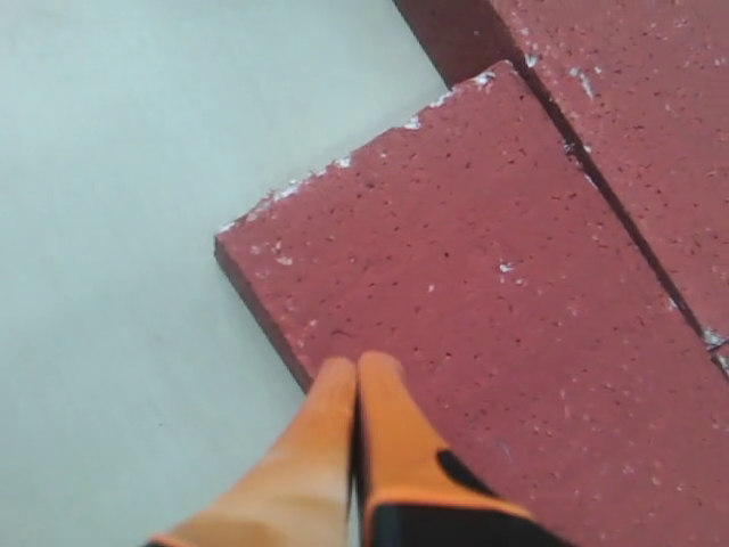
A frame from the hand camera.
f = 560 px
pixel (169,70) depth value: 216 mm
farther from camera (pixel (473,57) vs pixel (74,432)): pixel (473,57)
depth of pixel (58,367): 189 mm
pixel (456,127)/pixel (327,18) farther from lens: pixel (327,18)
